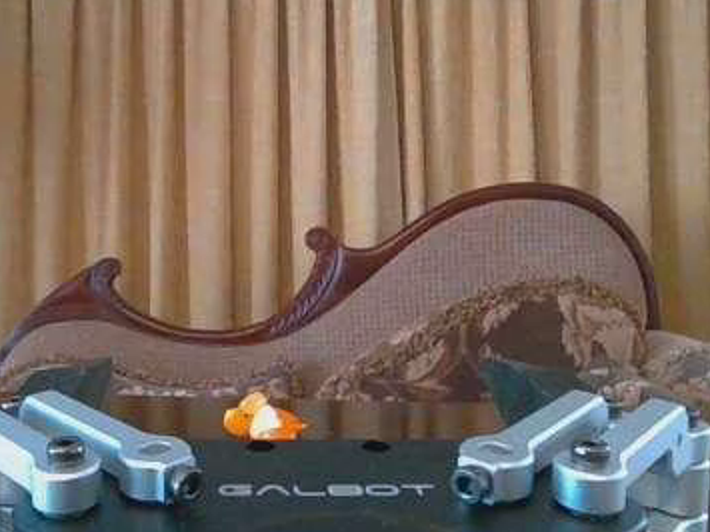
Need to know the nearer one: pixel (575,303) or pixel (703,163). Pixel (575,303).
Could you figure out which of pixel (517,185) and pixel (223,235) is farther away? Pixel (223,235).
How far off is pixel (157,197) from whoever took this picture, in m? ~2.5 m.
